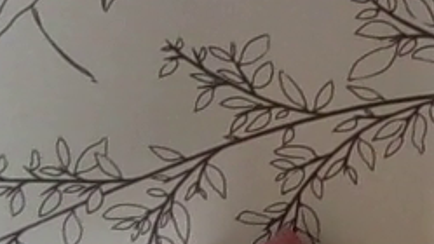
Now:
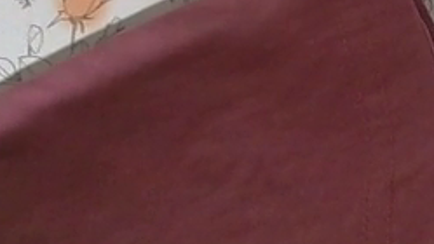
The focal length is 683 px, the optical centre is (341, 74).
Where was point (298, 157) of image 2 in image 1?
out of view
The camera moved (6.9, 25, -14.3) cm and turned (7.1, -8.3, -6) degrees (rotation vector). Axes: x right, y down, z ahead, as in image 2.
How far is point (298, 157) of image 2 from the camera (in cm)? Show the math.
In image 1: out of view, so can't triangulate
Depth by eye ≈ 22.6 cm
